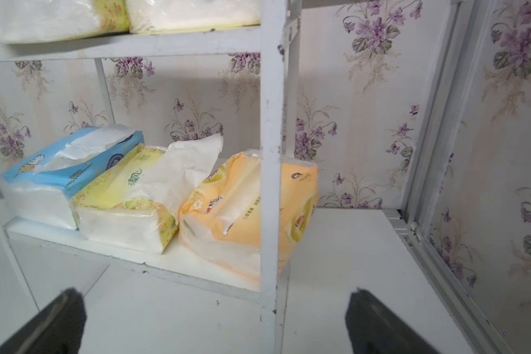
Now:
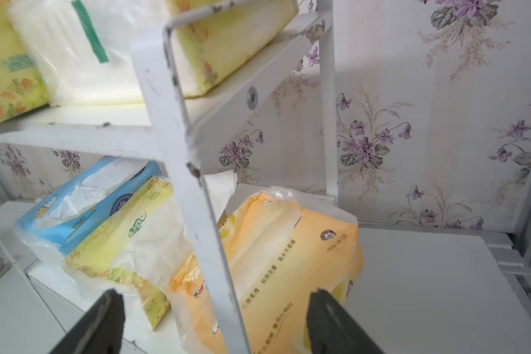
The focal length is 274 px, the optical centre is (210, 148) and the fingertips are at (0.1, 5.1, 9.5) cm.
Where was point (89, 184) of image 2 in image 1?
[80, 144]
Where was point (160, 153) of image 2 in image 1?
[258, 43]
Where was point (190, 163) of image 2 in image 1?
[280, 45]
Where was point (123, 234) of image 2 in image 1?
[122, 182]
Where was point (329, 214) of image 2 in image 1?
[295, 163]
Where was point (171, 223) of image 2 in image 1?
[172, 171]
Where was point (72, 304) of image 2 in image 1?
[68, 248]
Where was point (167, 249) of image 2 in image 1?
[175, 185]
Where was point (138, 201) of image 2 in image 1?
[130, 160]
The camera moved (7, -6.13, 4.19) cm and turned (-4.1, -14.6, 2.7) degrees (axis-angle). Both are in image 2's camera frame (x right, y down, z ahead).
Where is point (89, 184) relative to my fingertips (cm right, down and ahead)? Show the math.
Same point in image 1: (80, 144)
Lens distortion: small
Without the rotation = (80, 144) rotated by (4.1, 14.6, -2.7) degrees = (157, 129)
Shift in x = 157 - 89 = 68 px
Pixels from centre = 157 - 210 = -53 px
Depth = (focal length × move right - pixels from centre × move ahead) / shift = (274 × 7 - (-53) × 4.19) / 68 = (1918 - (-222.07)) / 68 = 2140.07 / 68 = 31.5 cm
Right of the camera ≈ -13.9 cm
Down from the camera ≈ 3.9 cm
From the fingertips = (right, down, depth) - fingertips = (-13.9, 3.9, 31.5) - (0.1, 5.1, 9.5) = (-14.0, -1.2, 22.0) cm
Between the fingers? no
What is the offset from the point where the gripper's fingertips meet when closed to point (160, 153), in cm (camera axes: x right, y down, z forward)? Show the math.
Same point in image 1: (258, 43)
Lens distortion: small
Without the rotation = (258, 43) rotated by (4.1, 14.6, -2.7) degrees = (332, 6)
Shift in x = 332 - 160 = 172 px
Pixels from centre = 332 - 210 = 122 px
Depth = (focal length × move right - pixels from centre × move ahead) / shift = (274 × 7 - 122 × 4.19) / 172 = (1918 - 511.18) / 172 = 1406.82 / 172 = 8.2 cm
Right of the camera = (x - centre x) × depth / focal length = (160 - 210) × 8.2 / 274 = -1.5 cm
Down from the camera = (y - centre y) × depth / focal length = (153 - 148) × 8.2 / 274 = 0.1 cm
From the fingertips = (right, down, depth) - fingertips = (-1.5, 0.1, 8.2) - (0.1, 5.1, 9.5) = (-1.6, -5.0, -1.3) cm
Between the fingers? no
